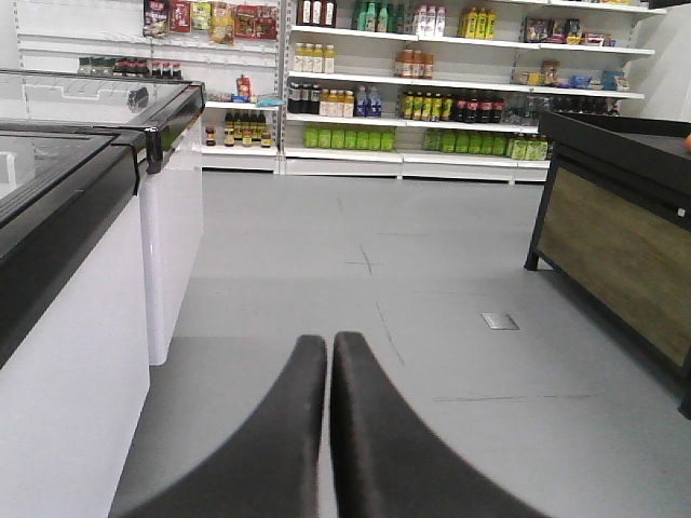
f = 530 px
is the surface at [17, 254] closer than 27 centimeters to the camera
no

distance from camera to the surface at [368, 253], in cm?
261.5 centimeters from the camera.

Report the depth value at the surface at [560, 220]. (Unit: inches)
Depth: 90.7 inches.

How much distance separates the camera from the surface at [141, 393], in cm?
It's roughly 98.6 centimeters from the lens.

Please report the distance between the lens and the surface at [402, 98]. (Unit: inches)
159.3 inches from the camera.

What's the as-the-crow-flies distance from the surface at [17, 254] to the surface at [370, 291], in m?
1.838 meters

